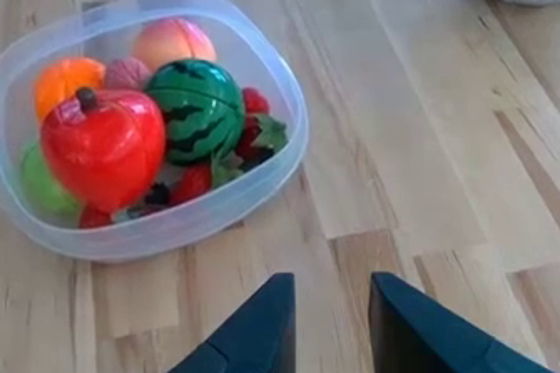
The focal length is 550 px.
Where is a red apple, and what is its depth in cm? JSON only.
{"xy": [101, 139], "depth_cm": 24.8}
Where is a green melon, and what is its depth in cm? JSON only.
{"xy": [194, 102], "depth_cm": 28.2}
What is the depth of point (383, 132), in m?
0.358
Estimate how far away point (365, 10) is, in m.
0.428
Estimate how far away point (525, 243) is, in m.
0.313
